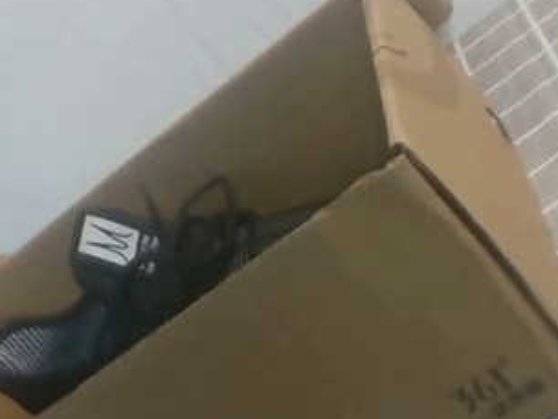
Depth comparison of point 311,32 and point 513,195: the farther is point 311,32.
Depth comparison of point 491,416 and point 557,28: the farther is point 557,28.
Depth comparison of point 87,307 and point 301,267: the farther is point 87,307.
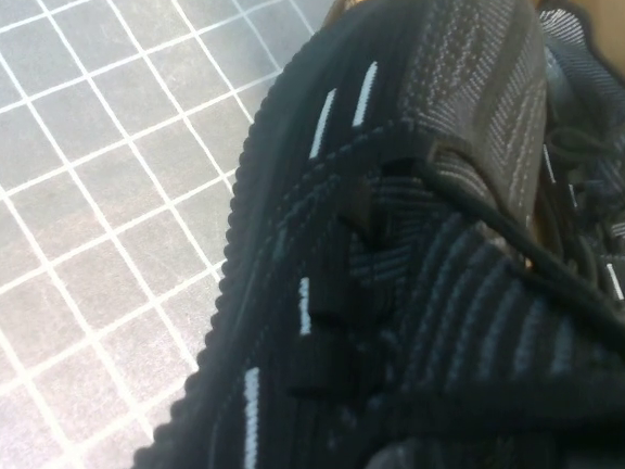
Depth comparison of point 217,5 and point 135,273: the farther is point 217,5.
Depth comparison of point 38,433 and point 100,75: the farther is point 100,75.
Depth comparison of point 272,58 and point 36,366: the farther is point 272,58.
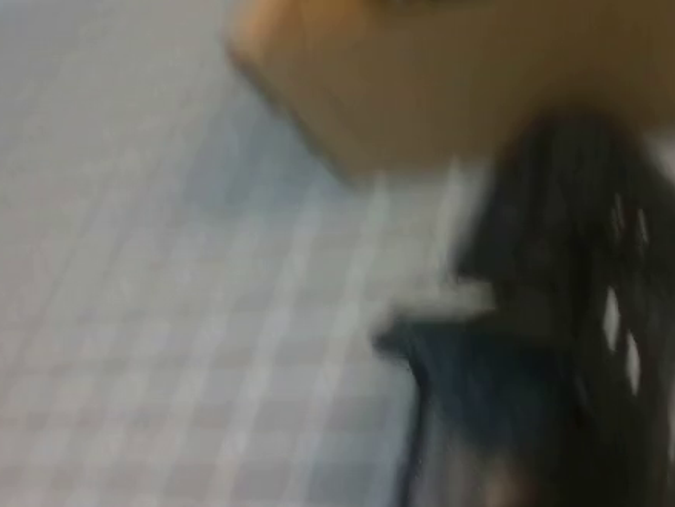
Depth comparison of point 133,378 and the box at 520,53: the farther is point 133,378.
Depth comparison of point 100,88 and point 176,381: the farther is point 100,88.
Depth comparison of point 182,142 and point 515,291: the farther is point 182,142.
